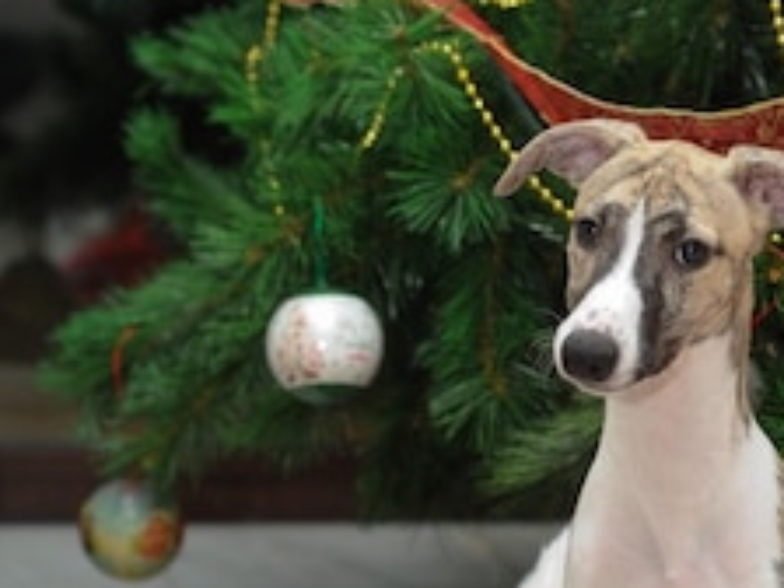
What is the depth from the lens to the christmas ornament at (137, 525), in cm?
233.4
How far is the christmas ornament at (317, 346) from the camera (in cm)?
208.0
